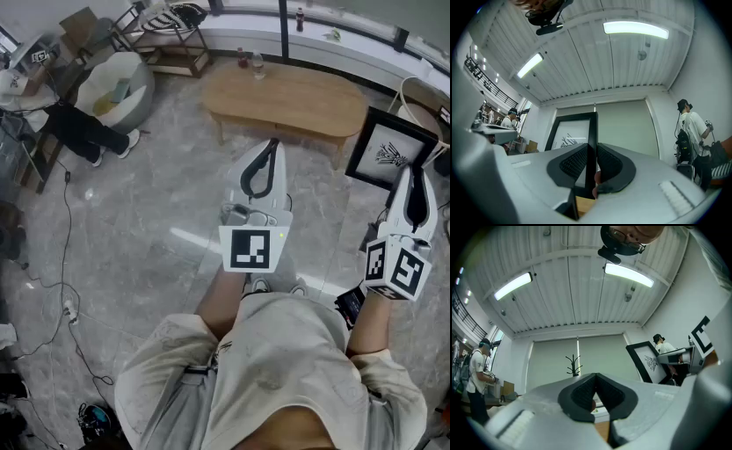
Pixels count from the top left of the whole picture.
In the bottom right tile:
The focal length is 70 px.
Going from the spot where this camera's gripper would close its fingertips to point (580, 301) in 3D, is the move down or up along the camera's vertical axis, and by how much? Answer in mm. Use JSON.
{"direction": "up", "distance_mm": 1034}

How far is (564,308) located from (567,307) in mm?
90

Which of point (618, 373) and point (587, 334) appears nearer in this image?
point (618, 373)

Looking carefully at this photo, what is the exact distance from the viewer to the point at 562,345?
2062mm

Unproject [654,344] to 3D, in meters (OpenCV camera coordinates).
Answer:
(2.314, 0.149, 1.953)

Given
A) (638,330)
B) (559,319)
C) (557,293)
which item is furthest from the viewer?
(638,330)

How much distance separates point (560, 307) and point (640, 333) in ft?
9.531

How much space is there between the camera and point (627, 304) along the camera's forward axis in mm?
1740

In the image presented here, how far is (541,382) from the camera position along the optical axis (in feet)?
4.562

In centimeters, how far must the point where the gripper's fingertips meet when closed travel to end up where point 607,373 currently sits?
183.0

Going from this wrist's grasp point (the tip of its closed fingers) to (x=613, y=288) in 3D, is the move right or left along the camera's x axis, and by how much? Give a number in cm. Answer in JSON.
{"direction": "right", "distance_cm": 48.2}

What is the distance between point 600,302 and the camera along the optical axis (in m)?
1.605

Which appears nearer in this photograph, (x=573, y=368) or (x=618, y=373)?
(x=573, y=368)

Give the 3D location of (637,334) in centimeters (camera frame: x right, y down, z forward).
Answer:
(170.5, -21.9, 225.5)

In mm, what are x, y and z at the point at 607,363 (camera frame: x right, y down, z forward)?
(410, 698, 1822)

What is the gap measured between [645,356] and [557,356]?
2.145 m

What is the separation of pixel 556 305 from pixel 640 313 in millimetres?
2770

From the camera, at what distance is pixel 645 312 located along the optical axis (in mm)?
2035

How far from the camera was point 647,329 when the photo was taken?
227.9 cm

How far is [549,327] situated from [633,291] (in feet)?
9.451

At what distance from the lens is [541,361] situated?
67.85 inches

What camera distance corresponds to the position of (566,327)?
83.23 inches

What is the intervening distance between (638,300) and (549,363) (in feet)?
10.864

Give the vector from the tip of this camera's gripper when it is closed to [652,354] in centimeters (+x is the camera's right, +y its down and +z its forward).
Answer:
(19.4, -0.3, 6.7)

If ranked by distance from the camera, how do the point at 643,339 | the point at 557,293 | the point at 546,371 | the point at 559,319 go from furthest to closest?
the point at 643,339 > the point at 559,319 > the point at 546,371 > the point at 557,293

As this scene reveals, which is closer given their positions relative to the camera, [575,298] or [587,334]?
[575,298]

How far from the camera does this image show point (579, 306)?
1.646 meters
